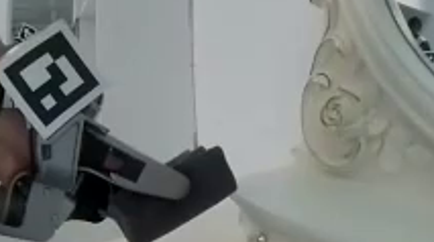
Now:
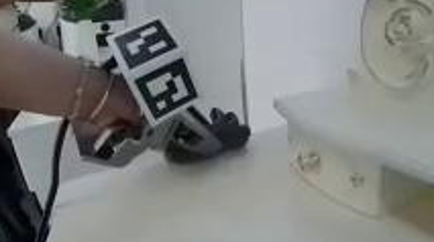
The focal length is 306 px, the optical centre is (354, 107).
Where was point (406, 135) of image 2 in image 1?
[342, 213]
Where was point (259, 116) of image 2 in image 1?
hidden
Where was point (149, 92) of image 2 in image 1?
moved
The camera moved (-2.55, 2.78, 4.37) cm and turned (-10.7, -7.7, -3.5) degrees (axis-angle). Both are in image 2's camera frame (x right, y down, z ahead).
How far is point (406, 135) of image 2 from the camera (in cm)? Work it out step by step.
In image 1: (342, 213)
Lens distortion: small
Without the rotation = (342, 213) rotated by (10.7, 7.7, 3.5) degrees = (378, 153)
Disparity in x = 378 - 406 = -28 px
Pixels from centre = 378 - 354 = 24 px
Depth = (focal length × move right - pixels from centre × move ahead) / disparity = (306 × (-2.55) - 24 × 4.37) / (-28) = (-780.3 - 104.88) / (-28) = -885.18 / (-28) = 31.6 cm
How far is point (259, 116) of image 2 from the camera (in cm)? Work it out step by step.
In image 1: hidden, so can't triangulate
Depth by eye ≈ 83.1 cm
